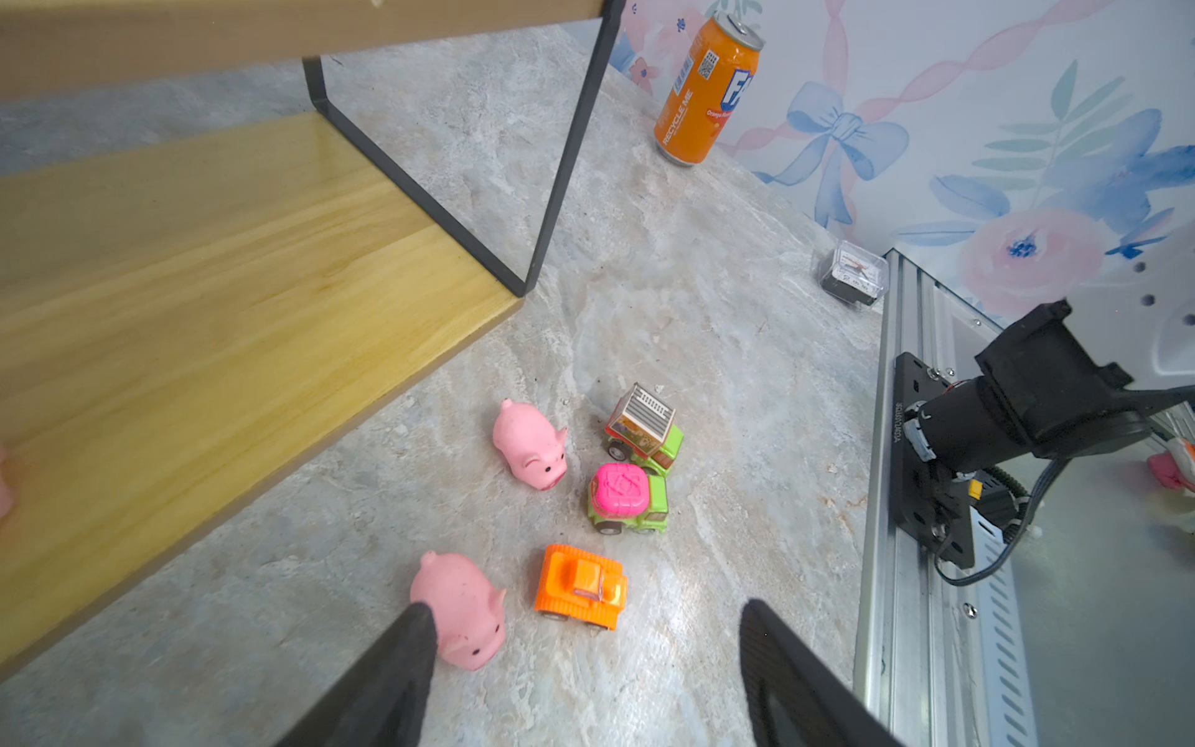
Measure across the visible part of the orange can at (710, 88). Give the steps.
Actual size ≈ 6.4 cm
Endpoints: (680, 71), (737, 104)
Size in the image = √((737 - 680)² + (104 - 71)²) = 66 px
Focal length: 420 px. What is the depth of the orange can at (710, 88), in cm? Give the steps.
Depth = focal length · actual size / size in the image = 420 · 6.4 / 66 = 40.7 cm
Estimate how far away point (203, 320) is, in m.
0.205
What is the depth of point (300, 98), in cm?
31.4
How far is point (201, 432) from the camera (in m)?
0.183
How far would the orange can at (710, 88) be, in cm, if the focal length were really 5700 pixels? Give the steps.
Depth = focal length · actual size / size in the image = 5700 · 6.4 / 66 = 552.7 cm
